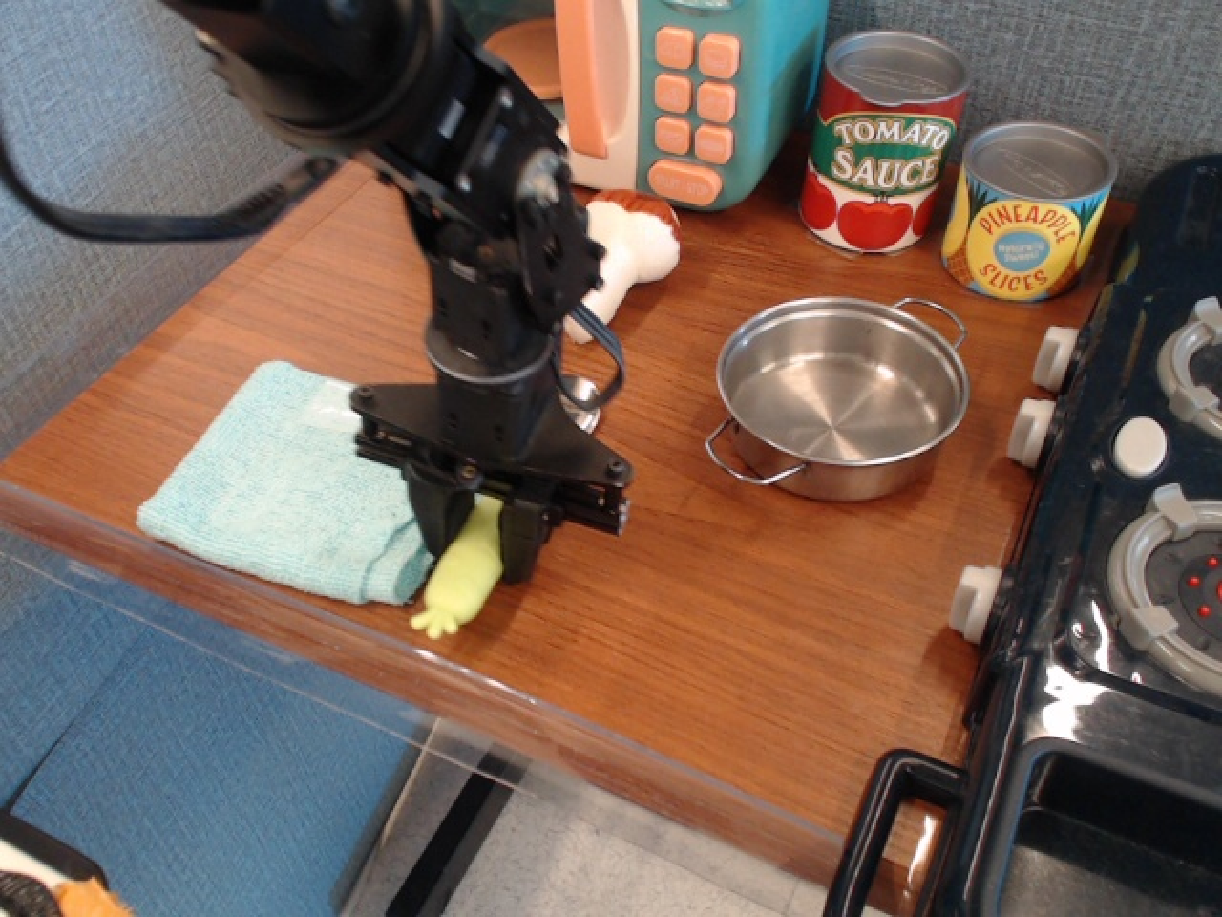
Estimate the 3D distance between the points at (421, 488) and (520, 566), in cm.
4.8
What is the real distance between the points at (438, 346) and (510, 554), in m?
0.095
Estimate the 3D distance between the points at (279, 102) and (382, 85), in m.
0.022
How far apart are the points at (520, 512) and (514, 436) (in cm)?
3.3
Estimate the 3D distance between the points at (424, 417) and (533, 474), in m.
0.043
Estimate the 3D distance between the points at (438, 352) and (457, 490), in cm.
8.6
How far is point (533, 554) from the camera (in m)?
0.420
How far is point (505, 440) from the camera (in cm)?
38.5
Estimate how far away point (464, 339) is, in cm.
35.9
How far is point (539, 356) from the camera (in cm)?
36.4
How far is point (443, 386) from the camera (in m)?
0.377
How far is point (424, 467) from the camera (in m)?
0.409
